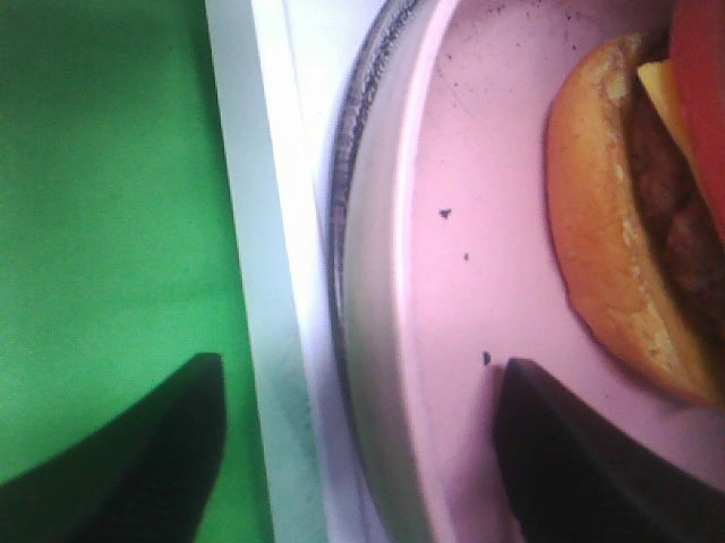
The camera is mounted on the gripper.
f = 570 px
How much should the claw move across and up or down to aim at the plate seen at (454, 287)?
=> 2.0 cm right, 2.0 cm up
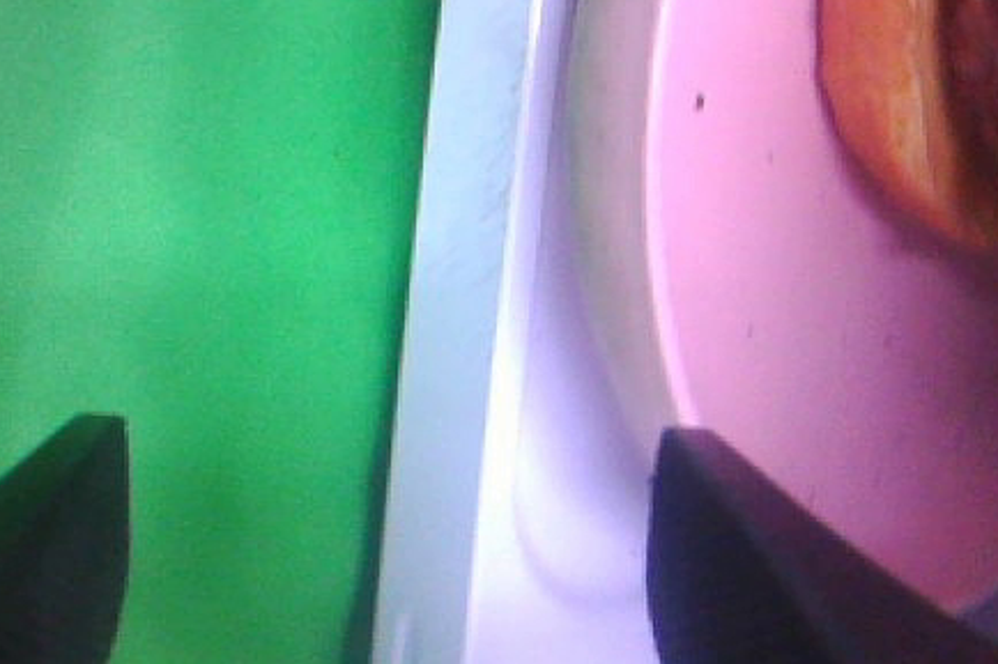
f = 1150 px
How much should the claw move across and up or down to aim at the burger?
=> 10.8 cm right, 2.0 cm up
